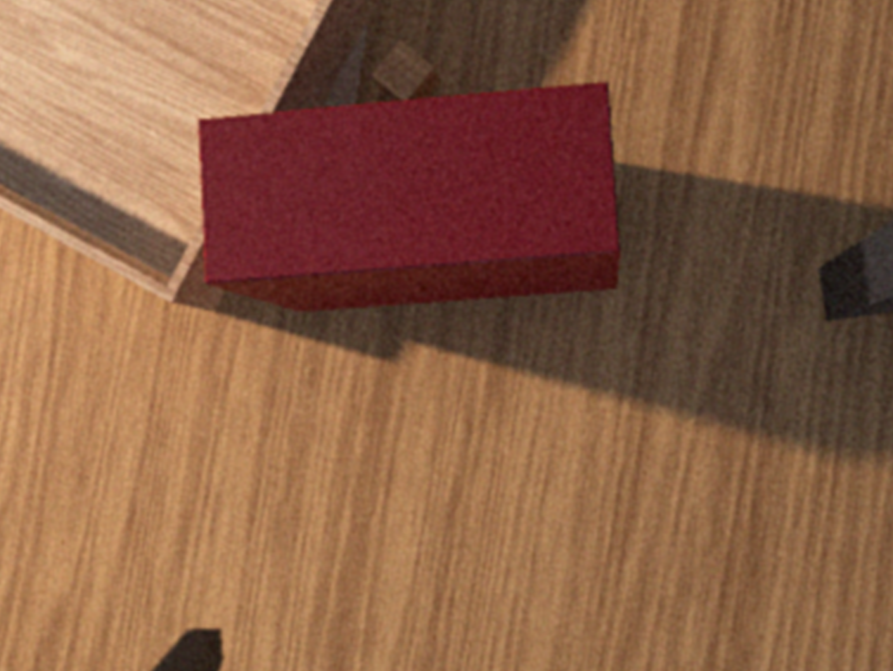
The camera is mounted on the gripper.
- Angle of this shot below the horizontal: 80°
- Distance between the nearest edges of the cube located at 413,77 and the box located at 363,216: 2.5 cm
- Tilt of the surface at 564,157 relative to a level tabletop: 0°
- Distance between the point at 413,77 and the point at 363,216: 10.8 cm
